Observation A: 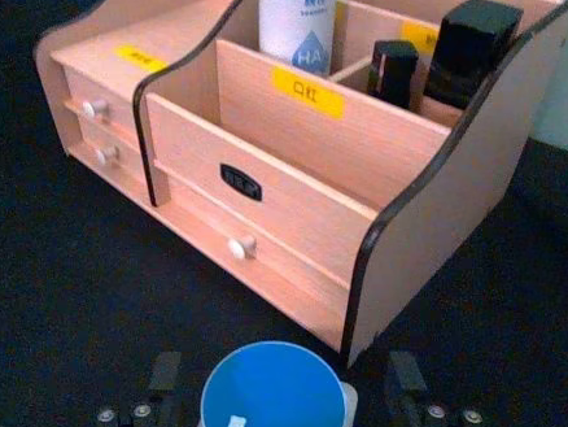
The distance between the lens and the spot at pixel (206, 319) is 11.1 inches.
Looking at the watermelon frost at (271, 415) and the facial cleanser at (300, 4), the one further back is the facial cleanser.
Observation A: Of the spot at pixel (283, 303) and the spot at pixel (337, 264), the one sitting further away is the spot at pixel (283, 303).
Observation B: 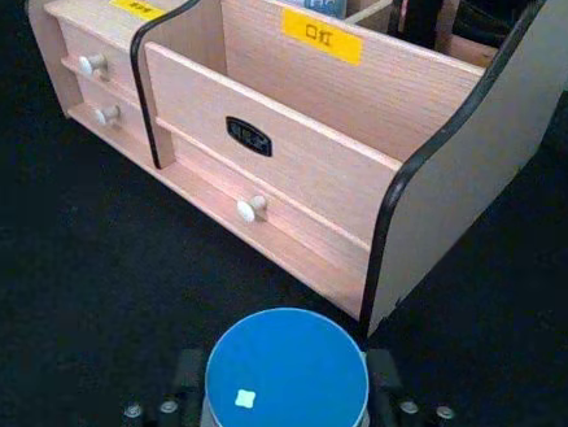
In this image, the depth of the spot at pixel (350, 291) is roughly 9.9 inches.
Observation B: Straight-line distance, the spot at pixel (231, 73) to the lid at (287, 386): 8.8 inches.
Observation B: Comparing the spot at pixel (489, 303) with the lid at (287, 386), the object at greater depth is the spot at pixel (489, 303).
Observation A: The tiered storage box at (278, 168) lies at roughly 9.4 inches from the camera.
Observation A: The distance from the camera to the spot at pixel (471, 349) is 10.7 inches.
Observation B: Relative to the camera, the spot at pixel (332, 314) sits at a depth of 9.9 inches.
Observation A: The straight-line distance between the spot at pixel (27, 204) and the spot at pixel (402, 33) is 10.8 inches.
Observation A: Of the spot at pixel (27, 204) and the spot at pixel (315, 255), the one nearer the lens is the spot at pixel (315, 255).
